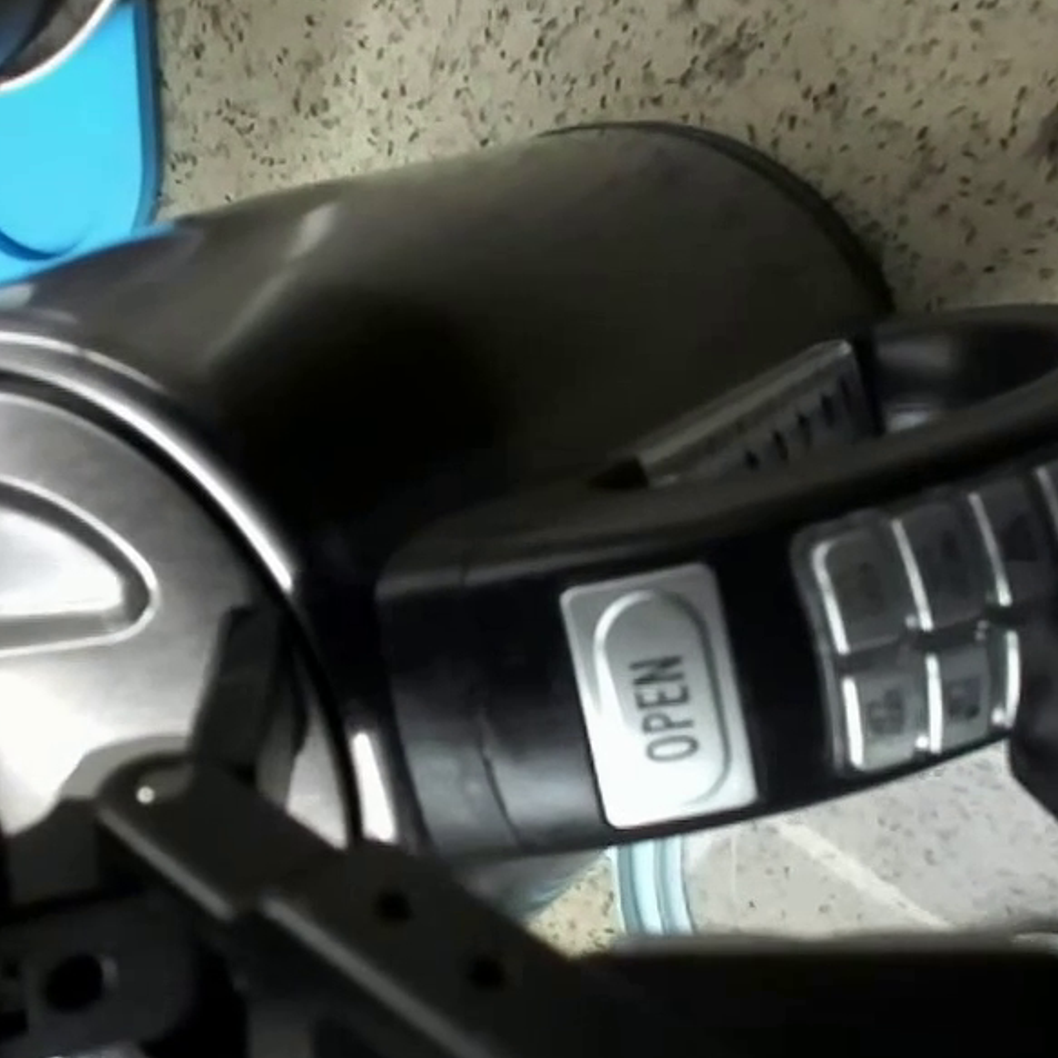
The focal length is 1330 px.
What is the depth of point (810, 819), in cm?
39.6
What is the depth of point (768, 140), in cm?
34.8
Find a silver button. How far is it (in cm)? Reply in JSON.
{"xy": [853, 558], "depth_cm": 14.7}
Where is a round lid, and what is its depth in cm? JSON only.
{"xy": [15, 576], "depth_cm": 18.0}
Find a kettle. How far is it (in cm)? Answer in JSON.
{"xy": [507, 412], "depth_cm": 19.4}
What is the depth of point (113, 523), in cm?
17.0
